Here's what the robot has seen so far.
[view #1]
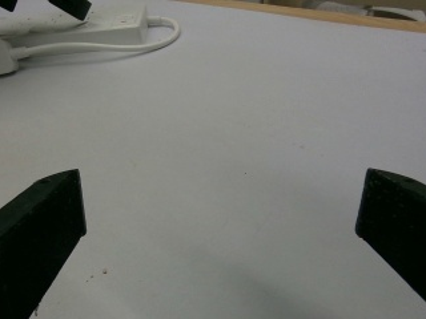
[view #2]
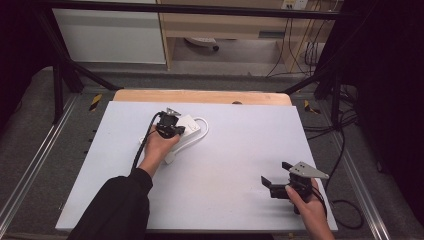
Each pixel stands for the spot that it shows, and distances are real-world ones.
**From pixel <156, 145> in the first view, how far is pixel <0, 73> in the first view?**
approximately 23.1 cm

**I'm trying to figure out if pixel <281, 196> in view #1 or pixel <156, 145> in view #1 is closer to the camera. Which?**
pixel <281, 196> in view #1

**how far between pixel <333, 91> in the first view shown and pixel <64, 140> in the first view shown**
approximately 22.7 cm

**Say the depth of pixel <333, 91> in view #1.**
approximately 25.4 cm

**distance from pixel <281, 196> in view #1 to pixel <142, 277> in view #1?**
approximately 9.1 cm

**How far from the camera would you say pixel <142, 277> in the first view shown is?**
approximately 14.2 cm

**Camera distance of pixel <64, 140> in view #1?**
approximately 22.2 cm

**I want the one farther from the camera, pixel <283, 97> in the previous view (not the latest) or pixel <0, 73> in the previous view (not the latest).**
pixel <0, 73> in the previous view (not the latest)

